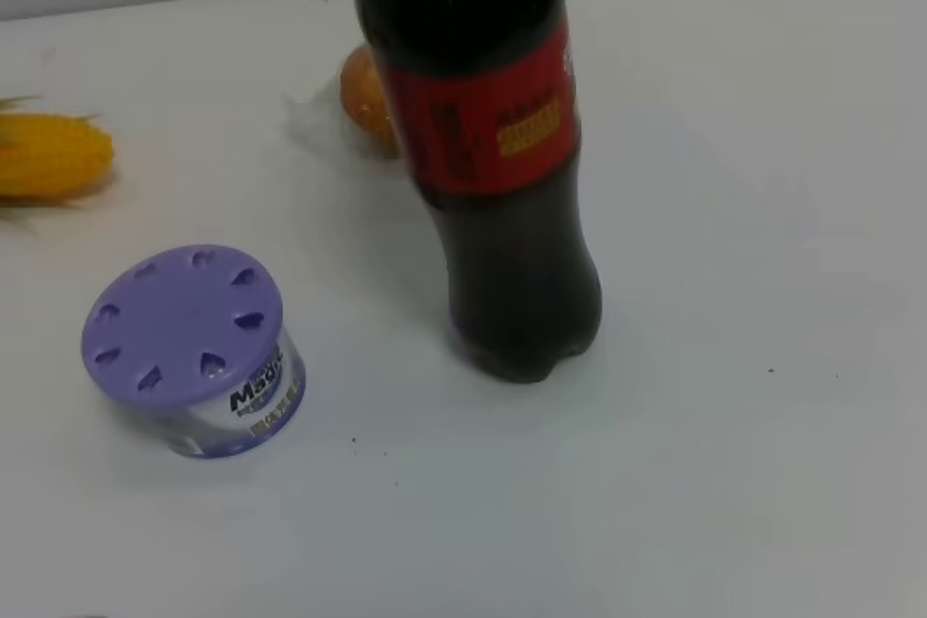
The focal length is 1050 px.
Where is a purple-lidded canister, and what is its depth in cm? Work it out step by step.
Pixel: (189, 350)
Opposite edges: (147, 259), (243, 451)
Apparent size = sqrt((243 - 147)**2 + (451 - 259)**2) = 215 px
Physical size ~ 8.8 cm
Distance from the camera = focal length * physical size / apparent size = 1050 * 8.8 / 215 = 43.0 cm
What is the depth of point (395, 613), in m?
0.40
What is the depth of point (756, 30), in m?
0.58
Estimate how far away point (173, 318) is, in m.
0.42
